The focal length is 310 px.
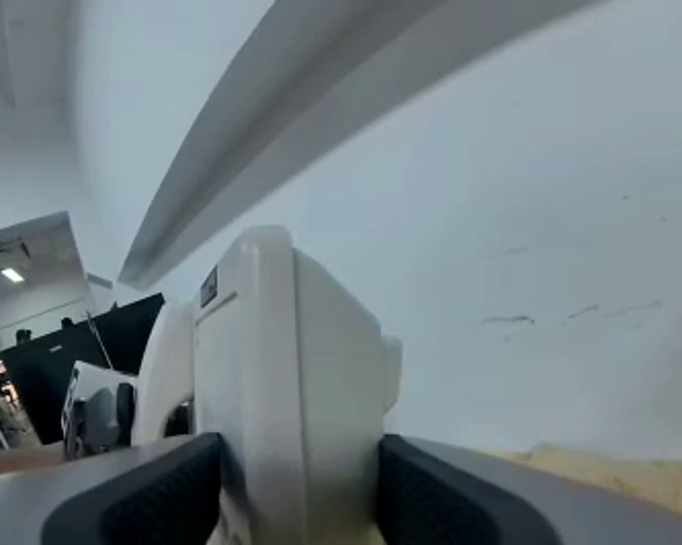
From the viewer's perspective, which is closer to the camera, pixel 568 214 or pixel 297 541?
pixel 297 541

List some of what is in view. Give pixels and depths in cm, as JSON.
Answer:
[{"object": "telephone", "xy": [295, 490], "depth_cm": 6.7}]

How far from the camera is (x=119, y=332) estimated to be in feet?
3.96

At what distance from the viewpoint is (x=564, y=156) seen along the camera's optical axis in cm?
32.6

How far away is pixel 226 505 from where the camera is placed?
0.08 m

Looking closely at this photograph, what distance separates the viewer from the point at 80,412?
0.623ft

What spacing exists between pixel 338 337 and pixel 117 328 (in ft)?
5.05

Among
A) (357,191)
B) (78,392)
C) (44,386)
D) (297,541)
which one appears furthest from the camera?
(44,386)

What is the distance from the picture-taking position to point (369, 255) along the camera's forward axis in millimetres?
574

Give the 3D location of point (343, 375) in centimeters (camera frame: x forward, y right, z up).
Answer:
(8.1, 0.1, -2.8)

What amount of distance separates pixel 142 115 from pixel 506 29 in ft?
2.85

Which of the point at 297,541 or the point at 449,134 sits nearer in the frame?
the point at 297,541

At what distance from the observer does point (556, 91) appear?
0.31 m

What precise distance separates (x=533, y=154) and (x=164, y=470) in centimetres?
44.9

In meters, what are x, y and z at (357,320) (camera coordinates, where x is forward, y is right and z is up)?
(0.087, 0.005, -0.014)

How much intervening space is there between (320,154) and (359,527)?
23.06 inches

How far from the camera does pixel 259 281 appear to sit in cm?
7.6

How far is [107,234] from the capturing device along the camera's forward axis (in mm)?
1705
